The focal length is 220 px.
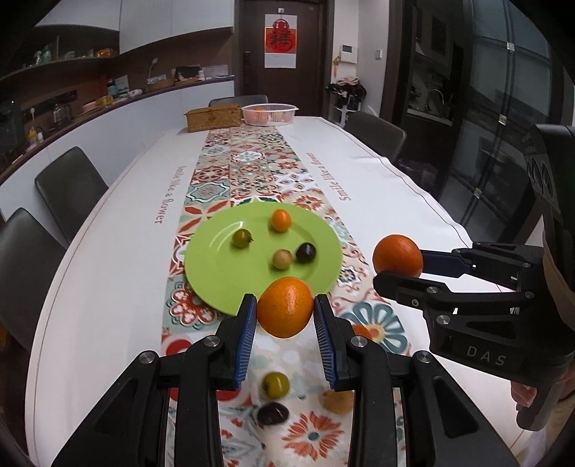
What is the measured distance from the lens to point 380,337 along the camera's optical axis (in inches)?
8.84

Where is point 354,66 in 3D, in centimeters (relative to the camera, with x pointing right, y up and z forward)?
(72.4, 185.3, 166.3)

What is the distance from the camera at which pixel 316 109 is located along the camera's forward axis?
7.019ft

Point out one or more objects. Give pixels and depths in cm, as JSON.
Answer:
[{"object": "green fruit", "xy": [275, 384], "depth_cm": 17.0}, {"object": "round lime-green plastic plate", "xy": [216, 284], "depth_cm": 26.4}, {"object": "patterned tile-print table runner", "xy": [252, 162], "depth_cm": 56.7}]

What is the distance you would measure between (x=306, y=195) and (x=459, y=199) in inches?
51.34

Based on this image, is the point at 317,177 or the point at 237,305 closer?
the point at 237,305

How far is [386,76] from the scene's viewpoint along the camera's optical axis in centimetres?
130.6

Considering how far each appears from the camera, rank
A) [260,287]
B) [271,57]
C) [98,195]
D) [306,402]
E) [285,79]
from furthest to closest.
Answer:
[285,79]
[271,57]
[98,195]
[260,287]
[306,402]

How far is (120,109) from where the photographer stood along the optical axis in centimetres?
106.0

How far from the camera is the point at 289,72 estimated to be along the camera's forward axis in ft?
5.923

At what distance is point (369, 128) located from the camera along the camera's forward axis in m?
0.731

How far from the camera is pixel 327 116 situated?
205.1 cm

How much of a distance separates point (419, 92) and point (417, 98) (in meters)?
0.110

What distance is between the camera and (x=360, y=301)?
0.263 meters

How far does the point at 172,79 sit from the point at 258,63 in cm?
87.5

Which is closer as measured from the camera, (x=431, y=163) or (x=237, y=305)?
(x=237, y=305)

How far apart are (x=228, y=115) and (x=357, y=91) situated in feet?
4.968

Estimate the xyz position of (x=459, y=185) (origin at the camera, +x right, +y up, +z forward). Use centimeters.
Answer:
(113.5, 37.9, 107.1)
